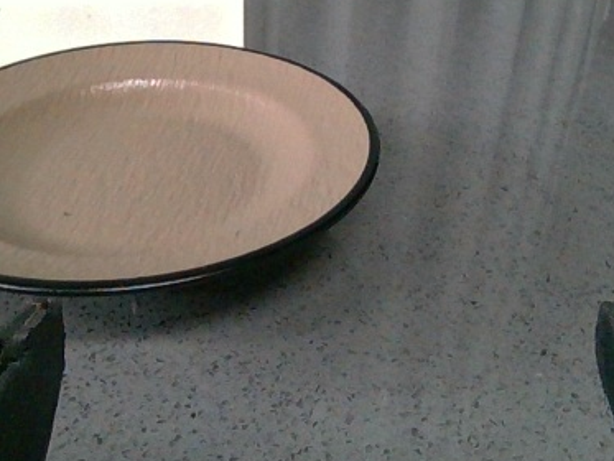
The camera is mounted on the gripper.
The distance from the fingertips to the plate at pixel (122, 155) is twenty-six centimetres.
